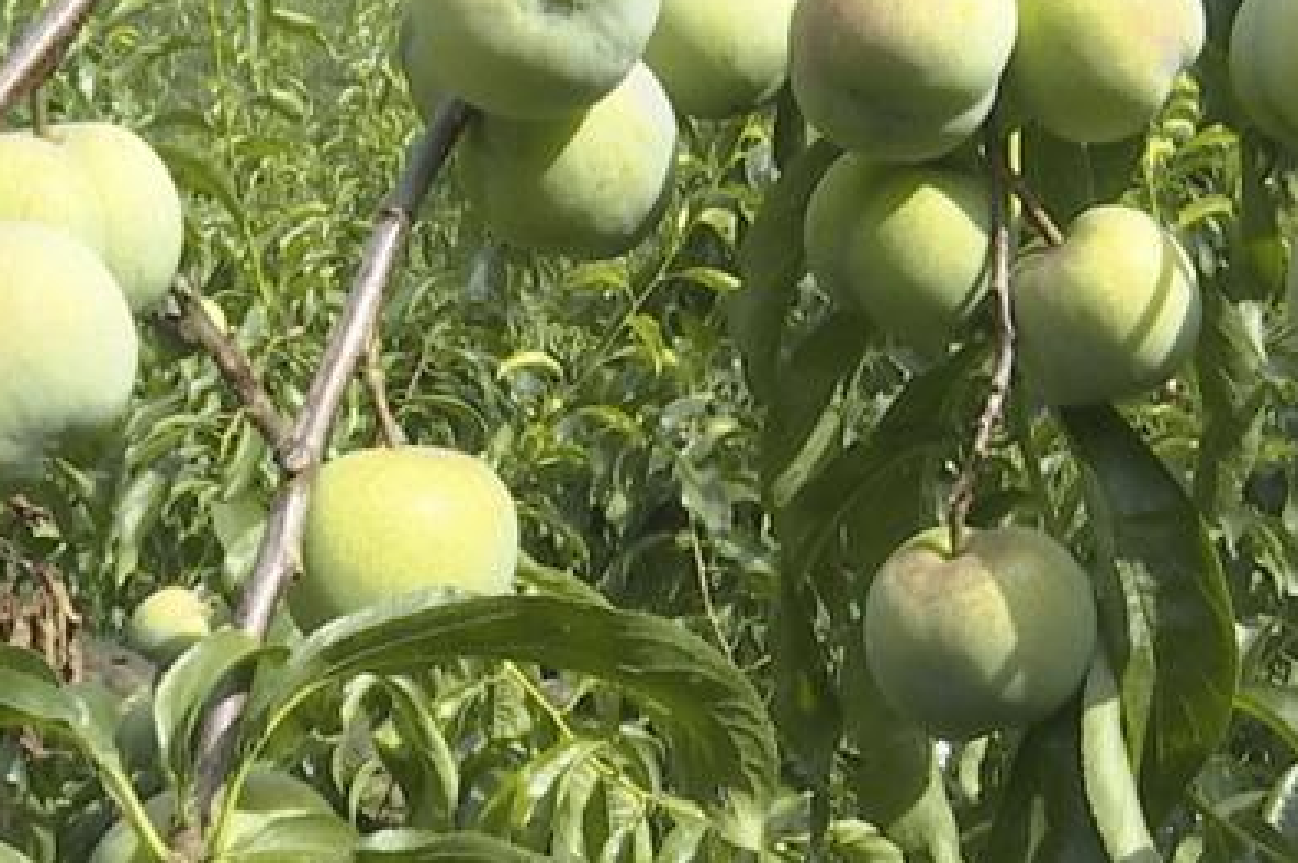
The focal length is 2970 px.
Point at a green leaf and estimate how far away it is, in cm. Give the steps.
Position in the image: (548, 640)
Opposite edges: (304, 640), (759, 699)
Span in the image = sqrt((759 - 304)^2 + (699 - 640)^2) = 459 px
Physical span: about 9.6 cm
Depth = focal length * physical span / span in the image = 2970 * 9.6 / 459 = 62.1 cm
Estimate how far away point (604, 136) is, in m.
0.712
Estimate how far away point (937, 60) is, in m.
0.678
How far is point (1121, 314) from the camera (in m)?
0.687
